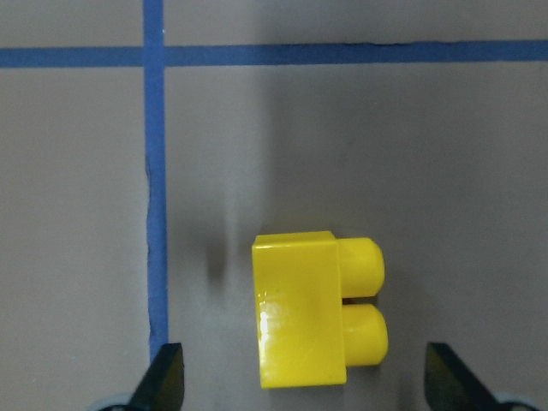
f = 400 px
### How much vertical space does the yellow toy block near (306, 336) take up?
Roughly 1.2 inches.

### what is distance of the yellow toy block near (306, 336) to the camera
Roughly 6.7 inches.

